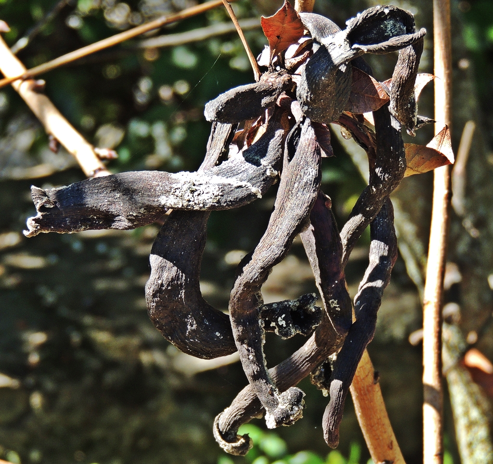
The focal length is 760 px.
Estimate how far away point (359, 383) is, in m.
0.34
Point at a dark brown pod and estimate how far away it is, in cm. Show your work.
Location: (248, 99)
Endpoints: (205, 118), (290, 79)
Size in the image = √((290 − 205)² + (118 − 79)²) = 94 px
Actual size ≈ 3.4 cm
Depth = focal length × actual size ÷ size in the image = 760 × 3.4 ÷ 94 = 27.5 cm
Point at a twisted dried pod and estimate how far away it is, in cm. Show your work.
Location: (259, 272)
Endpoints: (268, 425), (301, 121)
Size in the image = √((301 − 268)² + (425 − 121)²) = 306 px
Actual size ≈ 10.9 cm
Depth = focal length × actual size ÷ size in the image = 760 × 10.9 ÷ 306 = 27.1 cm
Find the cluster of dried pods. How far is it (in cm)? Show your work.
Location: (298, 209)
Endpoints: (215, 437), (370, 8)
Size in the image = √((370 − 215)² + (437 − 8)²) = 456 px
Actual size ≈ 16.7 cm
Depth = focal length × actual size ÷ size in the image = 760 × 16.7 ÷ 456 = 27.8 cm
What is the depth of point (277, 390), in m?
0.28
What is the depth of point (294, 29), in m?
0.28
